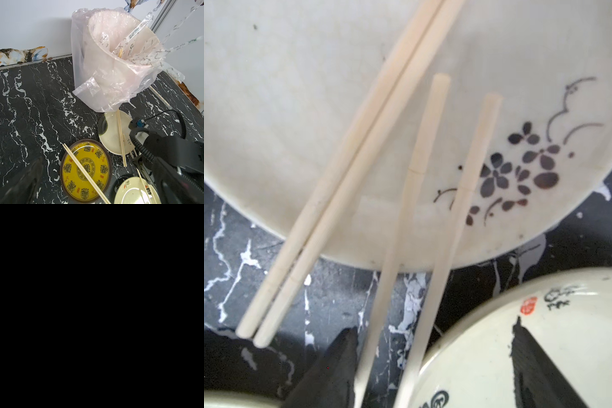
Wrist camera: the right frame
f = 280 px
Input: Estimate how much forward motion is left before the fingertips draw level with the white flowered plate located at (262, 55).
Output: 28 millimetres.
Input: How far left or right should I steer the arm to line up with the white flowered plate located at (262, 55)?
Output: 57 millimetres left.
